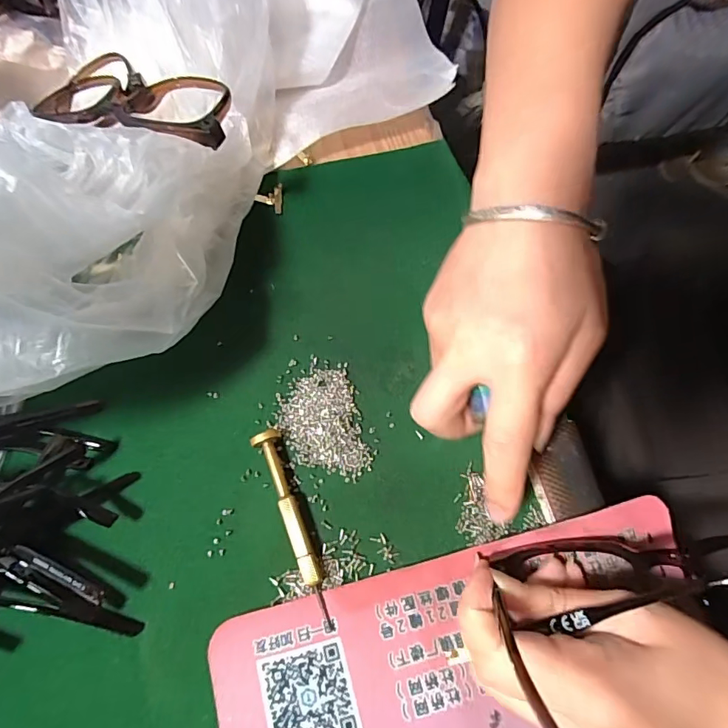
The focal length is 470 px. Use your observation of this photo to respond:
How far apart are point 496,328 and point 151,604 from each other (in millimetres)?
202

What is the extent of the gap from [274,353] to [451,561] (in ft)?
0.462

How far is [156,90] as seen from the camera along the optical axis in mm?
245

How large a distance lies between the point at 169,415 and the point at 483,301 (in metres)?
0.170

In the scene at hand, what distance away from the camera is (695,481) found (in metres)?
0.306

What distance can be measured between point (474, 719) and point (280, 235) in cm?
26.9

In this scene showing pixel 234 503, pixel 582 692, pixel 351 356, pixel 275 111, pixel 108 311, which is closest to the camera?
pixel 582 692

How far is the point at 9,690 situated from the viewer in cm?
20.0

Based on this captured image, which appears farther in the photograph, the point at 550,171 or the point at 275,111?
the point at 275,111

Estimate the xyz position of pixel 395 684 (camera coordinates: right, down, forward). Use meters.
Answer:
(0.013, 0.143, 0.211)

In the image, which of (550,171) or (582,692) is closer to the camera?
(582,692)

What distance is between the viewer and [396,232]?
0.980 feet

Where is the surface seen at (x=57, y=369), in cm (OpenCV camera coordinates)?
(-11.0, 0.2, 16.0)

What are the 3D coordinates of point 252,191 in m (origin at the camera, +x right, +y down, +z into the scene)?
(-0.069, -0.105, 0.281)

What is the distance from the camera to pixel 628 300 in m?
0.393

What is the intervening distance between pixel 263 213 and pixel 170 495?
178 millimetres

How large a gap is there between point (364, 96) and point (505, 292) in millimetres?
189

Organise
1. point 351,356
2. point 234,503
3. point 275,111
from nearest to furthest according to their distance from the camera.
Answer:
point 234,503
point 351,356
point 275,111

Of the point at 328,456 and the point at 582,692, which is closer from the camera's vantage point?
the point at 582,692

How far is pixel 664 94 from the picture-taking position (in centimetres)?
98.7

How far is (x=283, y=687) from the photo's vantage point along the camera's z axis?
0.206 m

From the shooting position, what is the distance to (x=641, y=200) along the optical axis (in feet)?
4.683

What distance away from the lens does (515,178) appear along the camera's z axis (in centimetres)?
20.1
